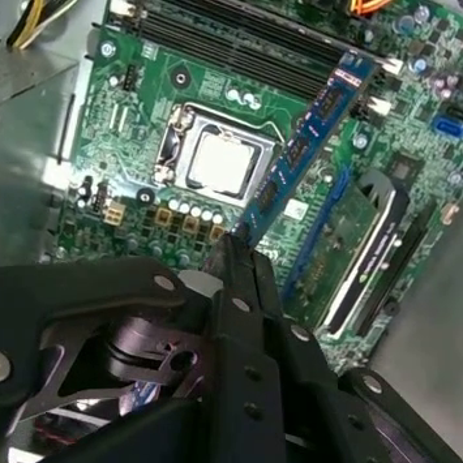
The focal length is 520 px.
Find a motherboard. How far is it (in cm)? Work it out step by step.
Position in the image: (206, 80)
Edge pixels: (93, 71), (457, 214)
Apparent span = sqrt((457 - 93)^2 + (214 - 71)^2) = 391 px
Physical span: about 24.2 cm
Depth = focal length * physical span / apparent span = 520 * 24.2 / 391 = 32.2 cm
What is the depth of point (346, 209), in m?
0.299
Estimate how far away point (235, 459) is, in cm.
7.3
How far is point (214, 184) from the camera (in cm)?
32.0
